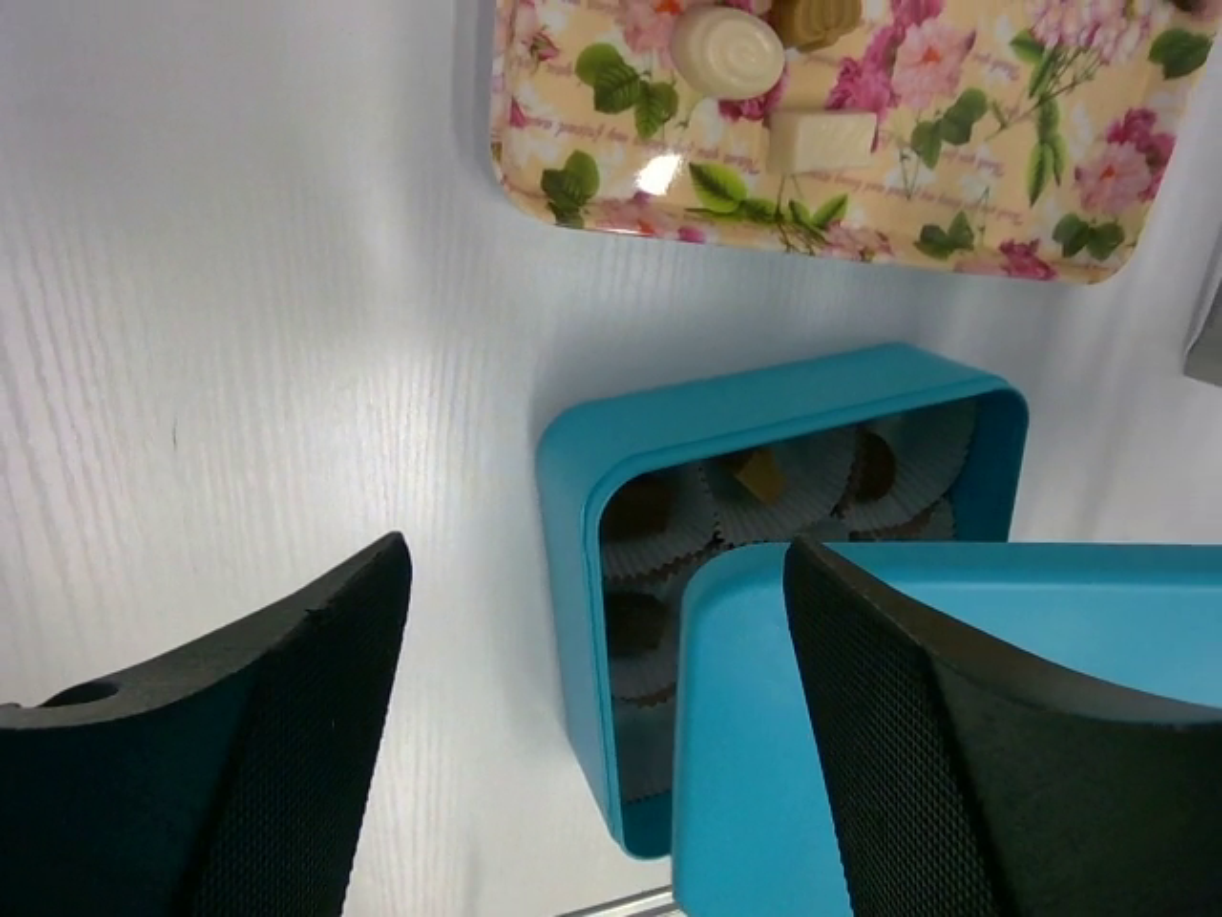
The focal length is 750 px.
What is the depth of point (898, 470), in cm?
32.4
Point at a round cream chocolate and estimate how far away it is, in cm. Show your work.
Pixel: (728, 52)
Opposite edges: (673, 40), (781, 67)
Span in pixels = √((781 - 673)² + (67 - 40)²) = 111 px
Physical span ≈ 3.6 cm
Depth = focal length · physical span / span in pixels = 750 · 3.6 / 111 = 24.3 cm
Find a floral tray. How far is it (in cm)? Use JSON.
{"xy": [1028, 113], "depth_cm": 29.9}
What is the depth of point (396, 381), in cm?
25.2
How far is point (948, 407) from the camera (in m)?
0.313
